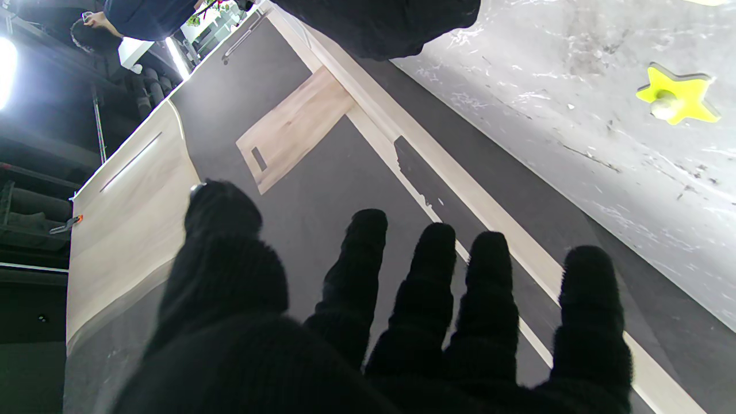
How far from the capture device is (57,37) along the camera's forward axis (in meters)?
1.992

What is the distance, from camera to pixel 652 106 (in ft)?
0.616

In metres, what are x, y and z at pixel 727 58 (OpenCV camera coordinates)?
(0.160, -0.065, 0.136)

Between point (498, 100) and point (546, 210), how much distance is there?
0.168 m

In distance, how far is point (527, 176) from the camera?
421mm

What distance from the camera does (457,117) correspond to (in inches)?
18.90

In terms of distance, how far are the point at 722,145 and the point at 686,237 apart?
118mm

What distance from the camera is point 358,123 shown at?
66.5 centimetres

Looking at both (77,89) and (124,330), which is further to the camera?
(77,89)

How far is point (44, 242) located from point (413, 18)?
1868 mm

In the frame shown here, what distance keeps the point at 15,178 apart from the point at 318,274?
6.105 feet

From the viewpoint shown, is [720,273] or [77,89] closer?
[720,273]

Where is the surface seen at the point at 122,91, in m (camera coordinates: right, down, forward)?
(-1.764, -0.789, 2.205)

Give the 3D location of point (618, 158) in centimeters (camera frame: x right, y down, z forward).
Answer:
(19.7, -3.5, 24.8)

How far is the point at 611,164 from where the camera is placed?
0.262 m

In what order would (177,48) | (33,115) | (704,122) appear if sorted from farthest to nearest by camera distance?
(177,48)
(33,115)
(704,122)

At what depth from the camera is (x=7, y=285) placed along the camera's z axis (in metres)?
1.183

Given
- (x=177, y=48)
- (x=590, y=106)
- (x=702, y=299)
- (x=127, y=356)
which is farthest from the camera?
(x=177, y=48)

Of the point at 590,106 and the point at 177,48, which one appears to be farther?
the point at 177,48

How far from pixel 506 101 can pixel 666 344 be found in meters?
0.300

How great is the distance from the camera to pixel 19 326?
1.123 m

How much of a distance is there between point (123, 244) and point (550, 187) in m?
0.927

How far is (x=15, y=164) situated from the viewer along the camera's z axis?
149.8 cm
